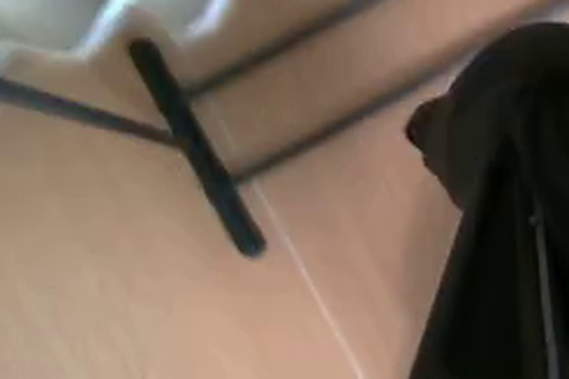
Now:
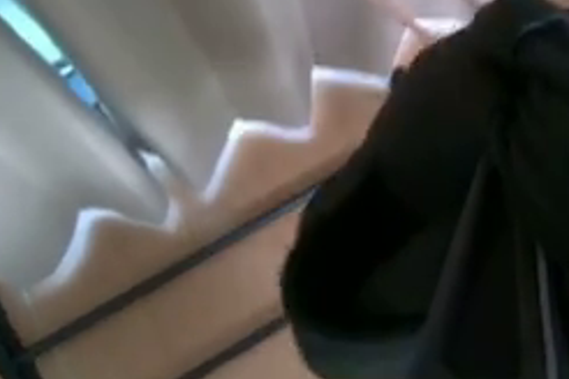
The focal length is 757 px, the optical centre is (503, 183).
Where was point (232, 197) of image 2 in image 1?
out of view
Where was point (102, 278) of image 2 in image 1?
[249, 26]
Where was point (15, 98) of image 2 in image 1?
out of view
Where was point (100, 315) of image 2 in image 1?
[247, 64]
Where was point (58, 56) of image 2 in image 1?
out of view
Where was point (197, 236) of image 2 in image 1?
out of view
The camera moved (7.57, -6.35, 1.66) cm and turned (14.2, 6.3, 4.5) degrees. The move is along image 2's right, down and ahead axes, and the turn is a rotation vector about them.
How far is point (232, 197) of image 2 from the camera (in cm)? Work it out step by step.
Same point in image 1: out of view, so can't triangulate
Depth by eye ≈ 129.7 cm
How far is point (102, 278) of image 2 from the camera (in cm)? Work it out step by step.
Same point in image 1: (249, 26)
Lens distortion: small
With the camera's turn undone = (249, 26) rotated by (-14.2, -6.3, -4.5) degrees = (153, 237)
Shift in x = 153 - 102 = 51 px
Pixels from centre = 153 - 503 = -350 px
Depth = (focal length * move right - pixels from centre * move ahead) / shift = (757 * 7.57 - (-350) * 1.66) / 51 = (5730.49 - (-581)) / 51 = 6311.49 / 51 = 123.8 cm
